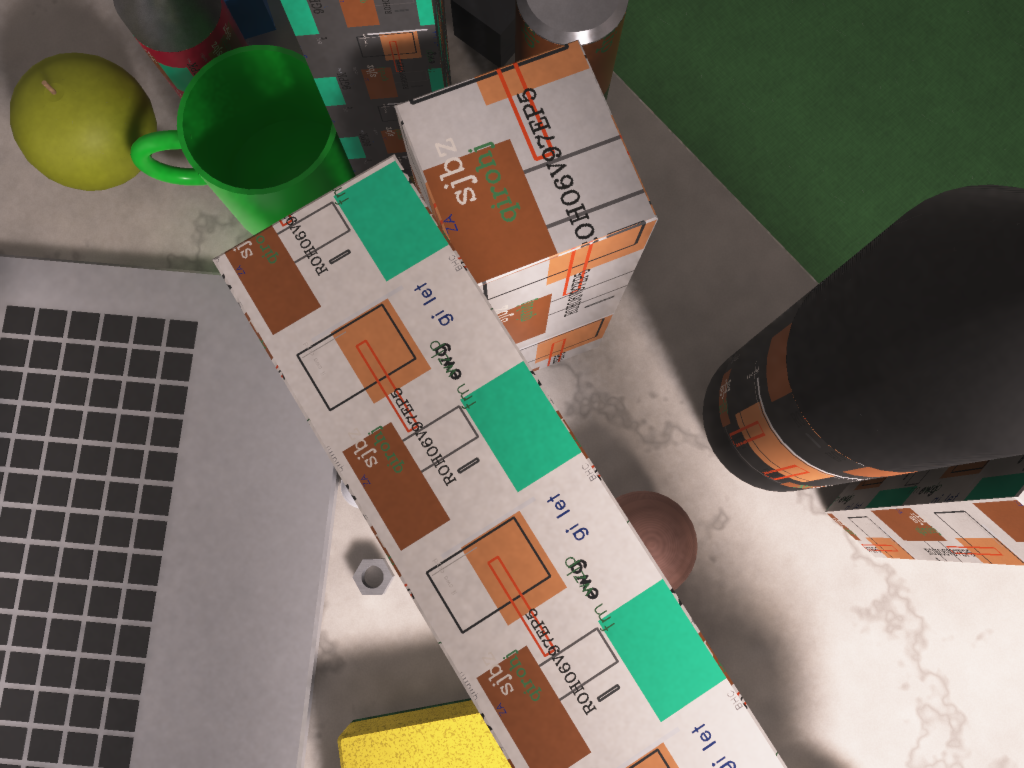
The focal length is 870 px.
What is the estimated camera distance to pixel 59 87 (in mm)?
464

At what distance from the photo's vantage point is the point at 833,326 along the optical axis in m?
0.30

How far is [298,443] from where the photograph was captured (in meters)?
0.49

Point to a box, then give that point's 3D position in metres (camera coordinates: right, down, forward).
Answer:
[534, 196], at (0.008, -0.066, 0.306)

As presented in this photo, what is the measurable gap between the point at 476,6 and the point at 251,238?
0.34m

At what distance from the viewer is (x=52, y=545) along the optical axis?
1.572 ft

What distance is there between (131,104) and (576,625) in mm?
416

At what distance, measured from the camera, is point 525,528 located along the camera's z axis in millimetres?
208

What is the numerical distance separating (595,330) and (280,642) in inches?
9.41

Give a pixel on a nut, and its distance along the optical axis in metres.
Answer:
[361, 579], 0.478 metres

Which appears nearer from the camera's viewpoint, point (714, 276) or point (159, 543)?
point (159, 543)

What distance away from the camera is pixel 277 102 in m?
0.51

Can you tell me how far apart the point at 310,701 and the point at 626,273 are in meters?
0.29

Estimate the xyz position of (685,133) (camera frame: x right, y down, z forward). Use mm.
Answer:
(238, -344, 1194)

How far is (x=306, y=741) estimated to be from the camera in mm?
470

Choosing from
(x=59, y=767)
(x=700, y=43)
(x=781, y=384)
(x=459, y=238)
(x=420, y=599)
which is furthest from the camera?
(x=700, y=43)

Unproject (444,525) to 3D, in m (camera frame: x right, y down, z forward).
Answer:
(-0.016, 0.034, 0.208)

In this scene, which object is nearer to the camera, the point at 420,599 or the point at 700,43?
the point at 420,599

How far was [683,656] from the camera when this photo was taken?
0.666 ft
